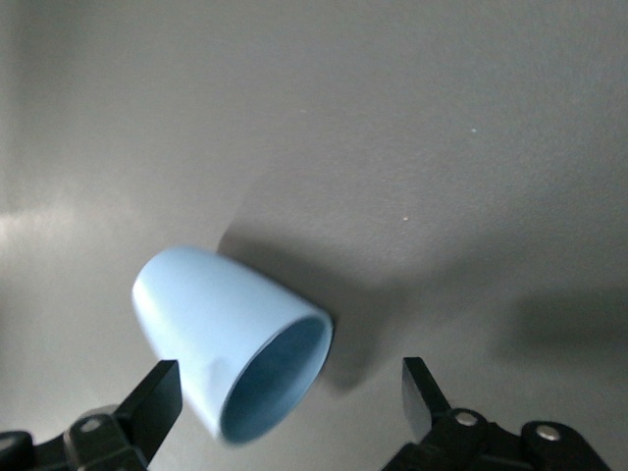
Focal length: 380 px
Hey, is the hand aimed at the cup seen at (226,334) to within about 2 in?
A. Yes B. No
A
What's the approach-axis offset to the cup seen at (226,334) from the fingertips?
1.6 cm.
